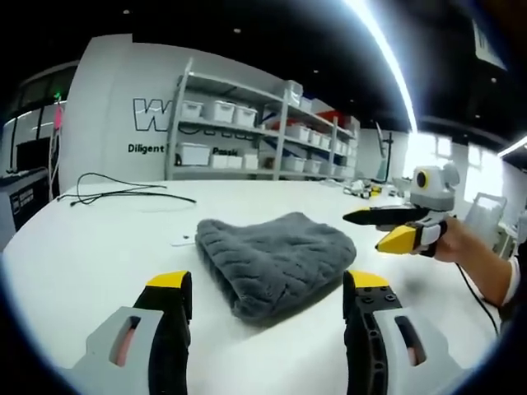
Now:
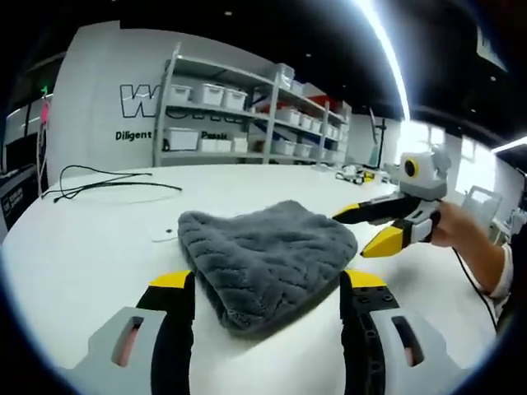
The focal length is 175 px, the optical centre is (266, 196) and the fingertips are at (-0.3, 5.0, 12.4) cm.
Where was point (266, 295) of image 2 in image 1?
[272, 285]
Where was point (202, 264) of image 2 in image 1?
[219, 260]
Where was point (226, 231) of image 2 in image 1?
[240, 236]
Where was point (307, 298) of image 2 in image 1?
[308, 292]
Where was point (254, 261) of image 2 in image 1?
[263, 257]
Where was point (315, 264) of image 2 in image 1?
[316, 263]
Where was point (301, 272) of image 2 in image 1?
[303, 269]
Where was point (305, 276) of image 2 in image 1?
[306, 272]
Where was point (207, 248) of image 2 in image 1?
[224, 247]
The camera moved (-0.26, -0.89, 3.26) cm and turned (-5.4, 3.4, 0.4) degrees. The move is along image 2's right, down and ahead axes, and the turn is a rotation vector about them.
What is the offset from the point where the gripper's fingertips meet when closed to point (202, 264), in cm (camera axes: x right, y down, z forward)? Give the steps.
Match in image 1: (219, 260)
Lens distortion: too large to triangulate
Estimated depth ≈ 13.5 cm
Right of the camera ≈ -5.5 cm
Down from the camera ≈ 5.9 cm
Offset = (right, down, depth) − fingertips = (-5.5, 5.9, 13.5) − (-0.3, 5.0, 12.4) = (-5.2, 0.9, 1.1) cm
Would closing now pinch that exact spot? no
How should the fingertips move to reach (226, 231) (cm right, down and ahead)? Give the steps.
Match in image 1: (240, 236)
Lens distortion: too large to triangulate
Estimated depth ≈ 19.5 cm
Right of the camera ≈ -4.6 cm
Down from the camera ≈ 4.1 cm
Offset = (right, down, depth) − fingertips = (-4.6, 4.1, 19.5) − (-0.3, 5.0, 12.4) = (-4.3, -0.9, 7.1) cm
Would closing now pinch that exact spot? no
